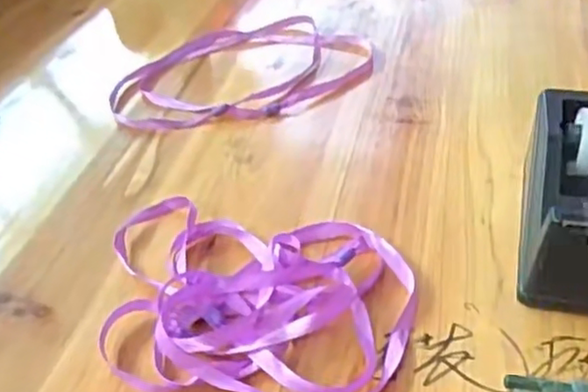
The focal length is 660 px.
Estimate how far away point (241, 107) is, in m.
0.63
